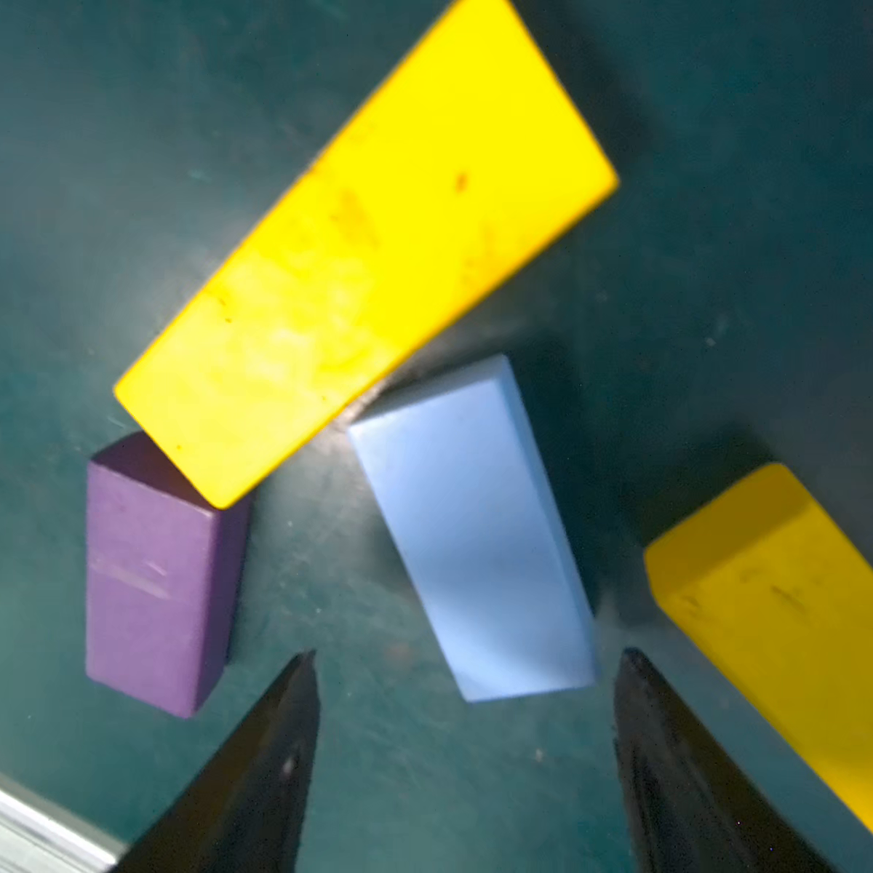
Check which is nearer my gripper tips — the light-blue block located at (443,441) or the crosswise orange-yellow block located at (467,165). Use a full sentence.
The fingertips lie closer to one of the light-blue block located at (443,441) and the crosswise orange-yellow block located at (467,165): the light-blue block.

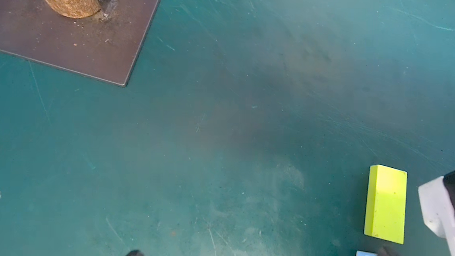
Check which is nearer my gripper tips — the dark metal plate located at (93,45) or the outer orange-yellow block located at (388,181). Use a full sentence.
The fingertips lie closer to one of the dark metal plate located at (93,45) and the outer orange-yellow block: the outer orange-yellow block.

